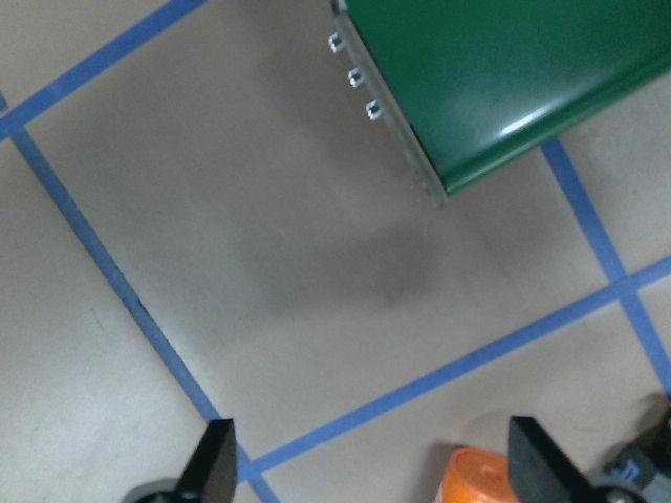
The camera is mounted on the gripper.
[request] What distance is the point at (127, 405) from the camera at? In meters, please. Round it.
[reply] 0.29 meters
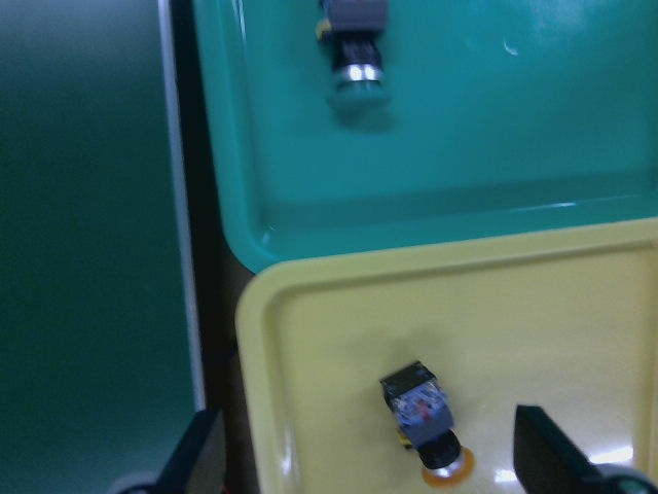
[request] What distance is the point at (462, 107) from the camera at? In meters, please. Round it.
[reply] 0.30 meters
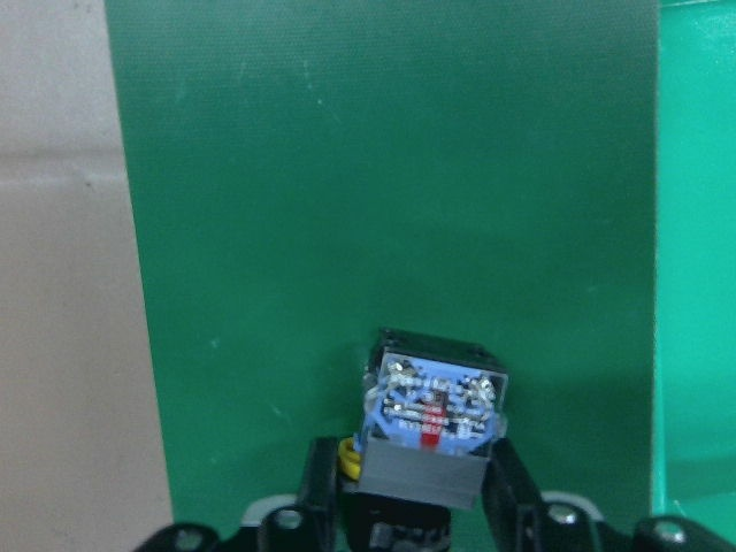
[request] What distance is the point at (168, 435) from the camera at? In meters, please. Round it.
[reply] 0.16 meters
